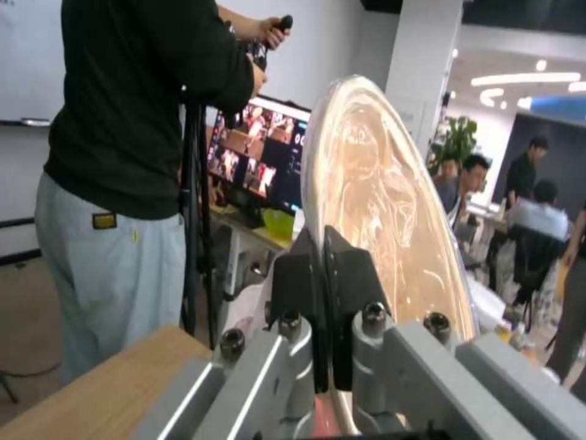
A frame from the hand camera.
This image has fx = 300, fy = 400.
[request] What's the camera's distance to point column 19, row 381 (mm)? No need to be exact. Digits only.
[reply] 1457
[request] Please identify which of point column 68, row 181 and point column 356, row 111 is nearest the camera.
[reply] point column 356, row 111
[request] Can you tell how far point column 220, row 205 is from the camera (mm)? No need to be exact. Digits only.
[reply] 1414
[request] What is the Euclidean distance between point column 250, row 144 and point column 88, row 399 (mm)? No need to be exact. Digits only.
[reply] 982
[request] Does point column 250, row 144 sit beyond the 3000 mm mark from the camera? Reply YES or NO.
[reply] NO.
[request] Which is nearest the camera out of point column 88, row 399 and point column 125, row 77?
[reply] point column 88, row 399
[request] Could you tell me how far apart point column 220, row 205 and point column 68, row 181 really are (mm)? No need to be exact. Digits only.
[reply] 804
